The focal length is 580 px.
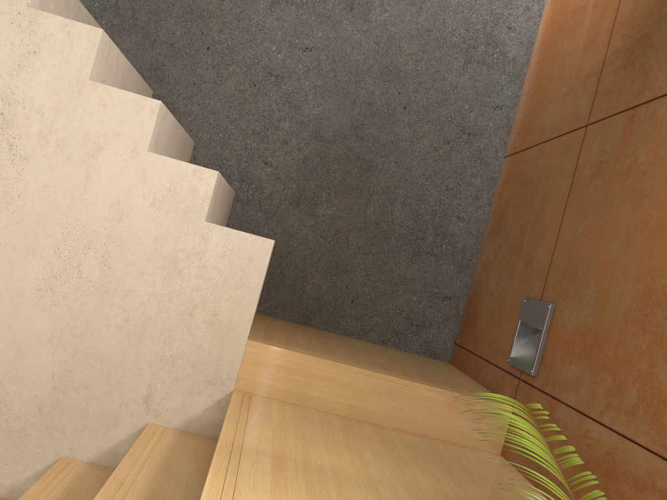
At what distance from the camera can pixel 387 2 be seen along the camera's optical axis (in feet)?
9.41

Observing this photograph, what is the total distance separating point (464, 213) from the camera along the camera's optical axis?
2914mm

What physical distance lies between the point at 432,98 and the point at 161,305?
5.59ft

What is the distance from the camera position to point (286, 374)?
2035 mm

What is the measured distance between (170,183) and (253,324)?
2.38 feet

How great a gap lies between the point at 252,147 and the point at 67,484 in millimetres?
1653

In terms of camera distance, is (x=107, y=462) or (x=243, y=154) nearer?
(x=107, y=462)

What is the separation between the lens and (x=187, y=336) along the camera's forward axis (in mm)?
2001

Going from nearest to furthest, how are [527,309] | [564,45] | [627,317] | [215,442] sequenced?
[627,317] → [215,442] → [527,309] → [564,45]

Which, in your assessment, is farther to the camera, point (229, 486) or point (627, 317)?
point (627, 317)

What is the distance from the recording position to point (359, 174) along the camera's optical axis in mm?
2862

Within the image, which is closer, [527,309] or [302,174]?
[527,309]

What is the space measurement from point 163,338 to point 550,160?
1.67m

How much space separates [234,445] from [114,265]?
83 centimetres

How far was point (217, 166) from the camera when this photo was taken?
2795 millimetres

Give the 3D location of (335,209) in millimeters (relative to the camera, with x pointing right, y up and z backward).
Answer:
(11, 198, -2850)

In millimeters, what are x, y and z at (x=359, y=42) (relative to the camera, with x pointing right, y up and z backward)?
(127, 1026, -2856)

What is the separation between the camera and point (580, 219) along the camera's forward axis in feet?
6.59

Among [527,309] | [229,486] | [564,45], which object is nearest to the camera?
[229,486]

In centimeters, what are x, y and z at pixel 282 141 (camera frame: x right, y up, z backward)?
(-25, 53, -282)

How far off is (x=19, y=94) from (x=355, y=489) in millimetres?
1657

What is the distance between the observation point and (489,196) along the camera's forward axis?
2.93m

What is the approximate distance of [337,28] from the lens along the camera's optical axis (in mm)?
2846
